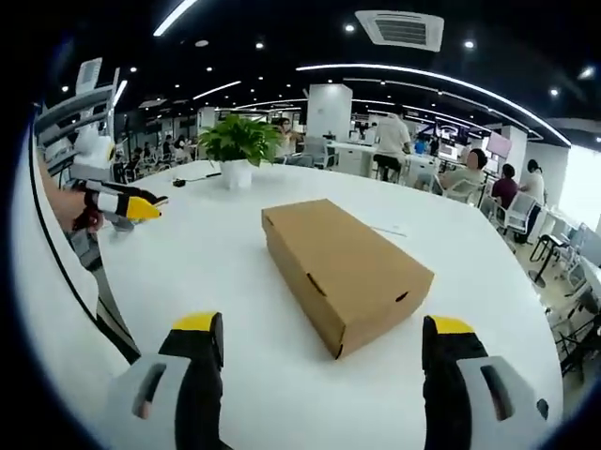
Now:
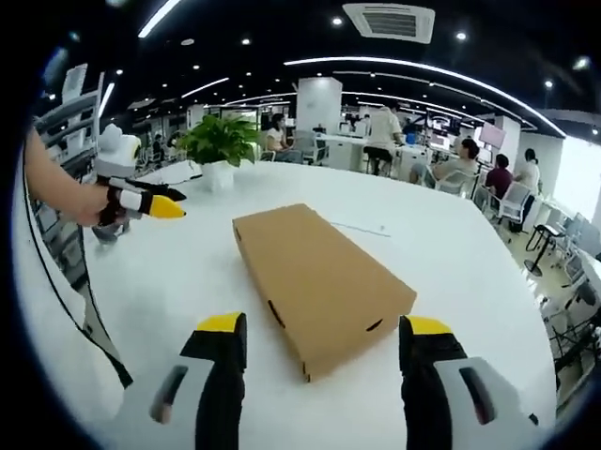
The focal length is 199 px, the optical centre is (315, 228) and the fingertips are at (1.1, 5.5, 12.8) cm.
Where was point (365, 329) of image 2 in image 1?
[394, 299]
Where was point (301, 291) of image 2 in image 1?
[336, 266]
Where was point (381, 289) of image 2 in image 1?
[404, 268]
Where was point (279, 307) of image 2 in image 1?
[318, 279]
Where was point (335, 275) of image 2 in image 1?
[364, 255]
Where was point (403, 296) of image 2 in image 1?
[423, 275]
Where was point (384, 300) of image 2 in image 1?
[407, 277]
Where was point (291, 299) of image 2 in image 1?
[328, 272]
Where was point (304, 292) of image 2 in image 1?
[339, 268]
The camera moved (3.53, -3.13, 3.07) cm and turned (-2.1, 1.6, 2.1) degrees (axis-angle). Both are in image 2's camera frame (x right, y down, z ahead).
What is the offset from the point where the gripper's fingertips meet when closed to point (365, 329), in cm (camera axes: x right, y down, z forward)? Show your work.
Same point in image 1: (394, 299)
Lens distortion: too large to triangulate
Estimated depth: about 17.0 cm
Right of the camera: about 4.8 cm
Down from the camera: about 9.8 cm
Offset = (right, down, depth) - fingertips = (4.8, 9.8, 17.0) - (1.1, 5.5, 12.8) = (3.7, 4.3, 4.2) cm
Is that point where the fingertips would close? no
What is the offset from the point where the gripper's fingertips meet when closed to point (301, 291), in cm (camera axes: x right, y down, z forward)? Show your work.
Same point in image 1: (336, 266)
Lens distortion: small
With the camera's turn undone = (336, 266) rotated by (2.1, -1.6, -2.1) degrees = (332, 258)
Shift in y = 258 - 291 = -33 px
Pixels from centre = 258 - 228 = 30 px
Depth = (focal length * move down - pixels from centre * move ahead) / shift = (199 * (-3.13) - 30 * 3.07) / (-33) = (-622.87 - 92.1) / (-33) = -714.97 / (-33) = 21.7 cm
Right of the camera: about -1.6 cm
Down from the camera: about 7.1 cm
Offset = (right, down, depth) - fingertips = (-1.6, 7.1, 21.7) - (1.1, 5.5, 12.8) = (-2.7, 1.6, 8.9) cm
Is that point where the fingertips would close? no
